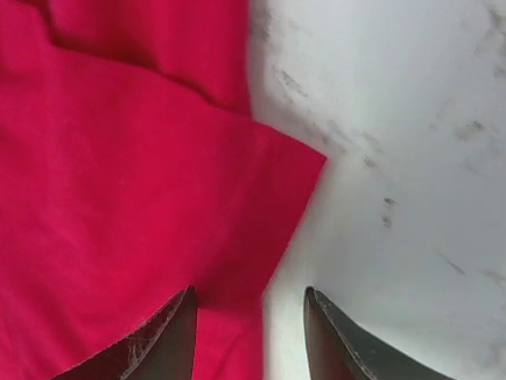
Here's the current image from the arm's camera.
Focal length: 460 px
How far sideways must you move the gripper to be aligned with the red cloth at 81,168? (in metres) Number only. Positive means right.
-0.060
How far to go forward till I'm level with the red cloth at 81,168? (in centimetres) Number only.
4.4
